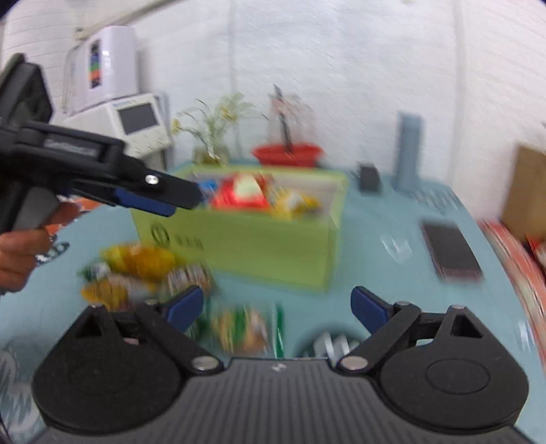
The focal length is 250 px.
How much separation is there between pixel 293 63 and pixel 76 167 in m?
0.672

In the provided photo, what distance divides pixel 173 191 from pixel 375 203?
16.25 inches

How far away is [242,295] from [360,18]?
2.336 ft

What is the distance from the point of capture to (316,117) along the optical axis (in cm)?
66.3

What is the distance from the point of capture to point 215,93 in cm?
71.8

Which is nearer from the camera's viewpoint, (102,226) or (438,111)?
(102,226)

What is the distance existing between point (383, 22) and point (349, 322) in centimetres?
70.6

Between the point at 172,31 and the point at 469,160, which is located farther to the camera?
the point at 172,31

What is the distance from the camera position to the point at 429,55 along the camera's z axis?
468mm

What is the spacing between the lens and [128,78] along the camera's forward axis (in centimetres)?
64.7

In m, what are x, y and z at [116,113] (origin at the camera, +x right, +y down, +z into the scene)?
(-0.524, -0.362, 0.616)

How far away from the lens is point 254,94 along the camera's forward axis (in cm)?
68.5

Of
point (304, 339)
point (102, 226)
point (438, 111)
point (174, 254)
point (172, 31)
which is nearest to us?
point (304, 339)

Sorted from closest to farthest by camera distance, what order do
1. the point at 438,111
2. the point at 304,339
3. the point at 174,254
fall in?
1. the point at 304,339
2. the point at 174,254
3. the point at 438,111

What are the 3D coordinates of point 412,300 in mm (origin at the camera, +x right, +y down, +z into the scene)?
(147, 81, 252)

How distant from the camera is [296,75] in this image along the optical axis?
2.040 ft

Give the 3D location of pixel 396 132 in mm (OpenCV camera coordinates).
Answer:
(310, -261, 606)

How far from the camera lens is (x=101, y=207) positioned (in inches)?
20.46

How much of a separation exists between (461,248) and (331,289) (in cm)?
22.5

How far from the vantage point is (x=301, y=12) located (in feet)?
1.699

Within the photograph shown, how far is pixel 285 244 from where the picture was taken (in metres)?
0.255

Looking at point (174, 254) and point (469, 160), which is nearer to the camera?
point (174, 254)

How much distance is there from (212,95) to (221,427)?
86.0cm
